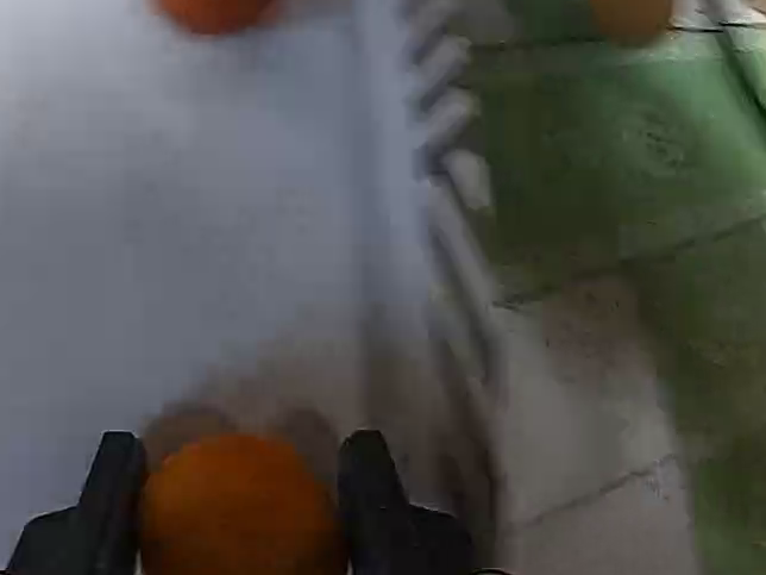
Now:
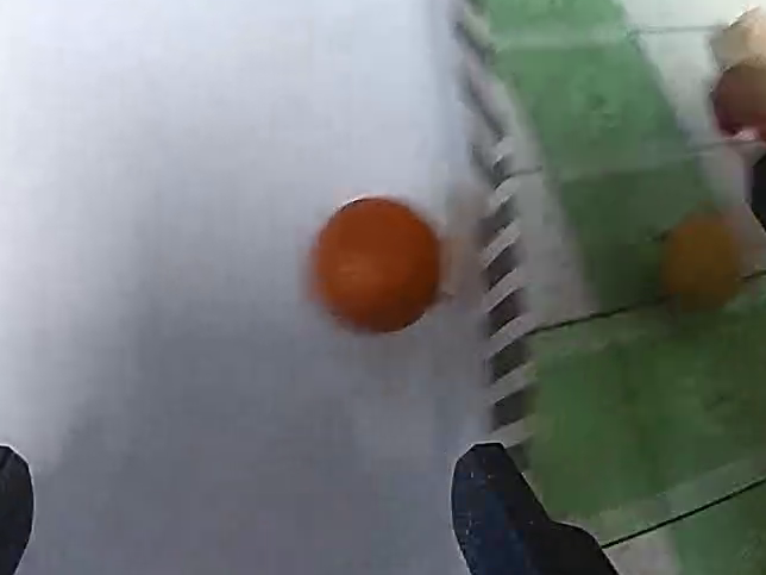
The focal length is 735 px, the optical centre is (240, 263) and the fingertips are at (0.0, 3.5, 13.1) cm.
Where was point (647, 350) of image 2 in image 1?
[580, 85]
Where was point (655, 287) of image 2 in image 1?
[584, 24]
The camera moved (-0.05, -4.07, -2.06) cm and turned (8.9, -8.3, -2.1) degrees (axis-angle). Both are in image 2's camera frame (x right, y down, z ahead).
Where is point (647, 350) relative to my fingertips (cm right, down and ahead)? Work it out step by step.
In image 1: (580, 85)
Lens distortion: too large to triangulate
Estimated depth ≈ 18.1 cm
Right of the camera ≈ 11.3 cm
Down from the camera ≈ 2.4 cm
Offset = (right, down, depth) - fingertips = (11.3, 2.4, 18.1) - (0.0, 3.5, 13.1) = (11.3, -1.1, 5.0) cm
Between the fingers? no
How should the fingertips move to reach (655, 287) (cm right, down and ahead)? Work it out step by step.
In image 1: (584, 24)
Lens distortion: too large to triangulate
Estimated depth ≈ 18.9 cm
Right of the camera ≈ 12.1 cm
Down from the camera ≈ 0.7 cm
Offset = (right, down, depth) - fingertips = (12.1, 0.7, 18.9) - (0.0, 3.5, 13.1) = (12.1, -2.8, 5.8) cm
Between the fingers? no
